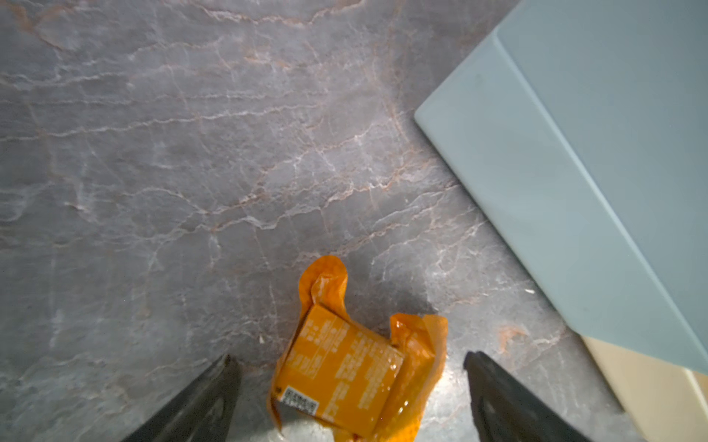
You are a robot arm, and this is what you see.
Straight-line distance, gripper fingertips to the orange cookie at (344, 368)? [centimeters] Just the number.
0.6
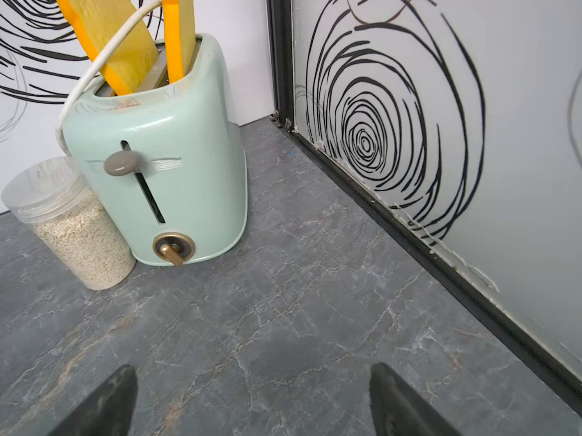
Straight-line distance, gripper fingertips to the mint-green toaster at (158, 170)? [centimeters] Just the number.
16.1
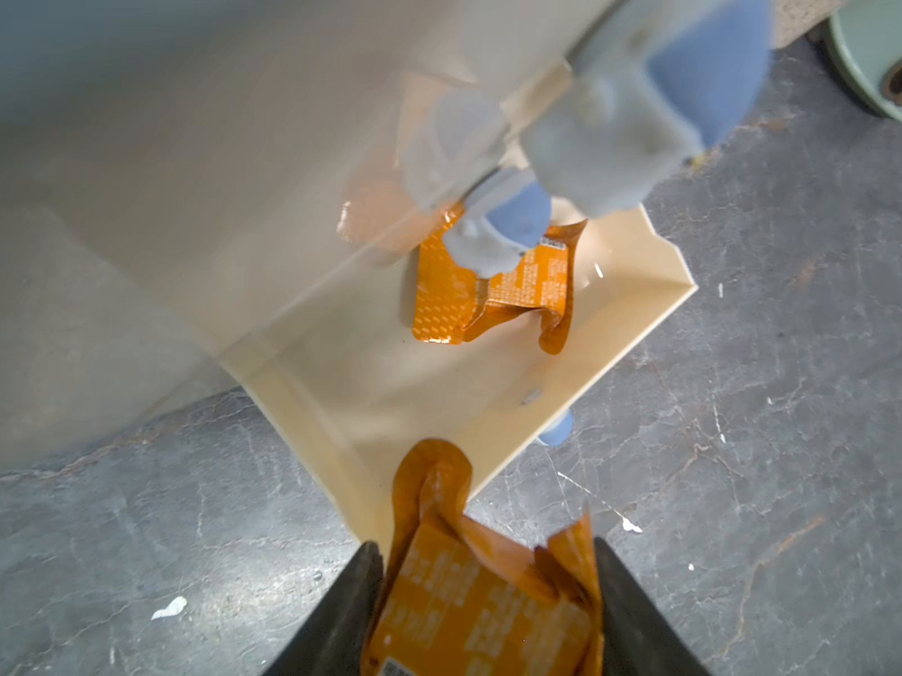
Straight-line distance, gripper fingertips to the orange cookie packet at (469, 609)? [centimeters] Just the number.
2.2
